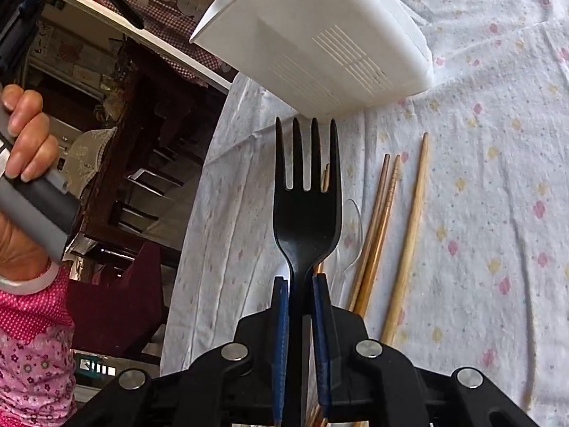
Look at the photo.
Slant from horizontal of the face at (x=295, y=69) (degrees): 88°
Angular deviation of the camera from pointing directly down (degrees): 53°
